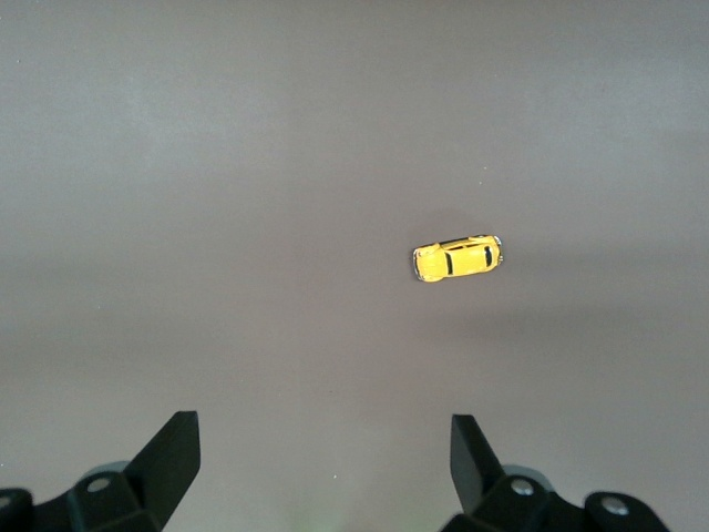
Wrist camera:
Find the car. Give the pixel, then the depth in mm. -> (x=456, y=258), 532 mm
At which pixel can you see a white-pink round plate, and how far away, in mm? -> I can't spot any white-pink round plate.
